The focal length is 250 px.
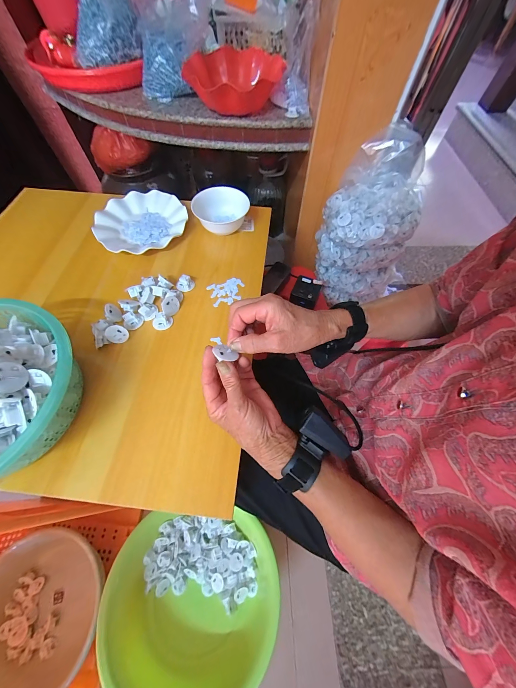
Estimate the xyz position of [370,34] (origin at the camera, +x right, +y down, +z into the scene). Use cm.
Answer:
(20.0, -55.1, 44.3)

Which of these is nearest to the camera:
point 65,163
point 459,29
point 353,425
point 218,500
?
point 218,500

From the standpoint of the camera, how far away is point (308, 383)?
0.45m

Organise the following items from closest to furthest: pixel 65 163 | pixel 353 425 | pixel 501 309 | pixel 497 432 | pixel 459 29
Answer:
pixel 497 432, pixel 501 309, pixel 353 425, pixel 459 29, pixel 65 163

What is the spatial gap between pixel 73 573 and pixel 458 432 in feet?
3.04

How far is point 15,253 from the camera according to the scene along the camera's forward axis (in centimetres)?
53.1

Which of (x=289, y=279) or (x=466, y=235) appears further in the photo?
(x=466, y=235)

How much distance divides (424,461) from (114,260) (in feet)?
1.93

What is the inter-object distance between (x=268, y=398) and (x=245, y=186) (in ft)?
3.60

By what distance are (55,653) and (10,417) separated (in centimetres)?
71.3

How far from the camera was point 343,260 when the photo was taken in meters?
0.68

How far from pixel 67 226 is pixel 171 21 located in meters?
0.49

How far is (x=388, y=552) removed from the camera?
255 millimetres

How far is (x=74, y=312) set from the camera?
1.427 feet

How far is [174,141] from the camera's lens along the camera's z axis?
2.125 ft

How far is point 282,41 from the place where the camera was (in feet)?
1.97

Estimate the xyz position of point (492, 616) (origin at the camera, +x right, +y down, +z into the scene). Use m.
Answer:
(0.158, 0.183, 0.167)

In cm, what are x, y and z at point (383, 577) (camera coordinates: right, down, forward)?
(12.6, 23.5, 25.0)

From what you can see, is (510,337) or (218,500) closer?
(510,337)

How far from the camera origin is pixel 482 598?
0.578 ft

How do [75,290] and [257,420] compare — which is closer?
[257,420]

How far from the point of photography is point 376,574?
252 millimetres

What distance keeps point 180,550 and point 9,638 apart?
0.41 m
